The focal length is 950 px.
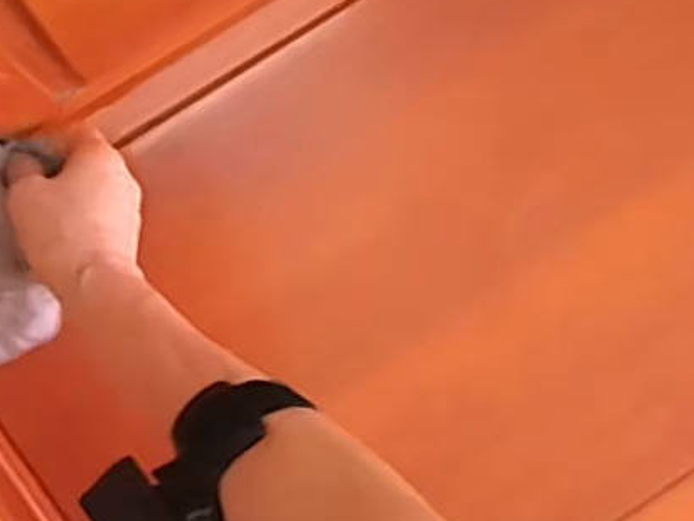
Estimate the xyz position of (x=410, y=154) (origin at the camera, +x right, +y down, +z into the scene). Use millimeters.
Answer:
(48, -82, 735)

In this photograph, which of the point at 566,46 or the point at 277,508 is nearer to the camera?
the point at 277,508

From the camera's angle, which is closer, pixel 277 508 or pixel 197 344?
pixel 277 508

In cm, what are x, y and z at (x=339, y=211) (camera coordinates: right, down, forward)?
(-0.6, -3.9, 74.8)

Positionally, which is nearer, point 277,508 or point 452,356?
point 277,508

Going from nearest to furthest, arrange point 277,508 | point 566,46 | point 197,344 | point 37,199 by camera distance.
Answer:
1. point 277,508
2. point 197,344
3. point 37,199
4. point 566,46

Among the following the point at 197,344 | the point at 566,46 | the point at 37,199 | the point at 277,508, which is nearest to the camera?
the point at 277,508

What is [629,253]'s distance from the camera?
75.6cm

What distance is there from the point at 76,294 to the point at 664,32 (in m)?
0.489

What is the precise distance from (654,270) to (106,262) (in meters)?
0.471

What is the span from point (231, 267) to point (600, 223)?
290mm

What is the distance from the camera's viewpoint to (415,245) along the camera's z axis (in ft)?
2.468

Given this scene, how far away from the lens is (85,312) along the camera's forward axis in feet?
1.471

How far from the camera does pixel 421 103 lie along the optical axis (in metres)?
0.726

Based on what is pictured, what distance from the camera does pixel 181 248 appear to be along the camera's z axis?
2.462 ft

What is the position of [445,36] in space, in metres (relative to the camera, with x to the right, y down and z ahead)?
(0.074, -0.169, 0.715)

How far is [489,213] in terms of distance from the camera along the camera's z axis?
0.750 metres

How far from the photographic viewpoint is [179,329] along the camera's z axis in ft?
1.405

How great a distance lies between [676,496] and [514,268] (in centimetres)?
23.0

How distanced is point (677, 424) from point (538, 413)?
0.111 metres

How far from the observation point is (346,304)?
75.9 centimetres

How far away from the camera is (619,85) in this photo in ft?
2.383

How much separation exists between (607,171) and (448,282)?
0.147 meters
